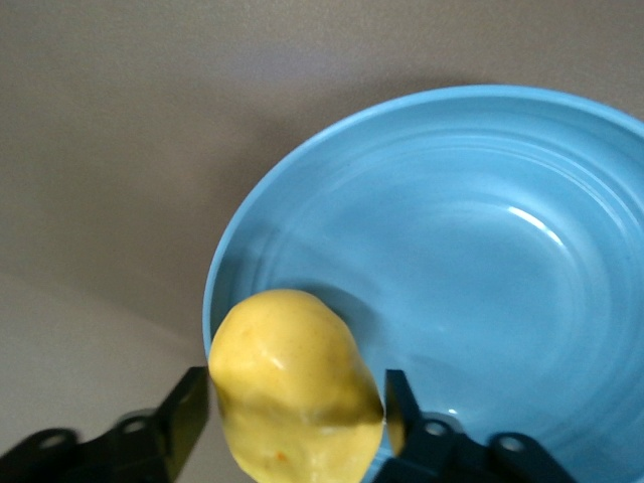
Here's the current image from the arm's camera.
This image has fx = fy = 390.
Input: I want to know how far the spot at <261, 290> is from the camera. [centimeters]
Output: 16.4
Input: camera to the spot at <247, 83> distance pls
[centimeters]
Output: 14.9
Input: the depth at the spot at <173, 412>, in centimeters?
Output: 12.2
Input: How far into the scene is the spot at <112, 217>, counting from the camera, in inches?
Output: 7.0
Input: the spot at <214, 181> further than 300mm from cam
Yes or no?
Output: no
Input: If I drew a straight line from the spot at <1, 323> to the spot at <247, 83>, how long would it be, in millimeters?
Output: 187
